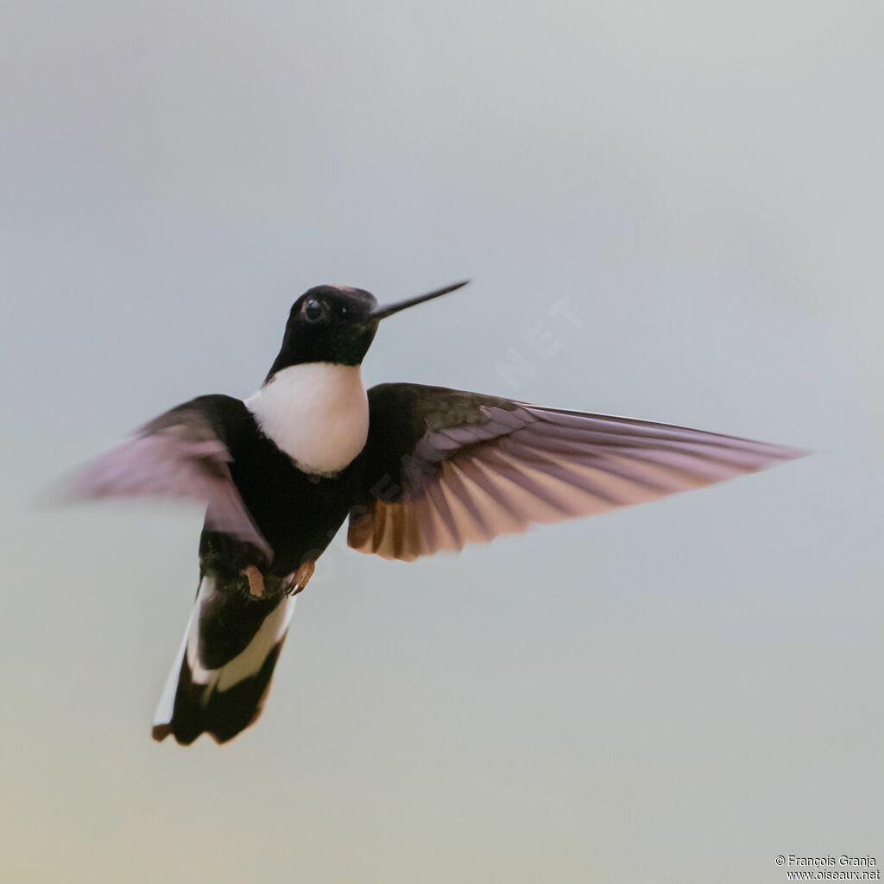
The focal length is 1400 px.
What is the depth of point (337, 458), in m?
0.237
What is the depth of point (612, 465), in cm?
24.1
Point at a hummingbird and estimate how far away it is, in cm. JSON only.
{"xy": [365, 483], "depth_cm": 25.6}
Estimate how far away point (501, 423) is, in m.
0.253
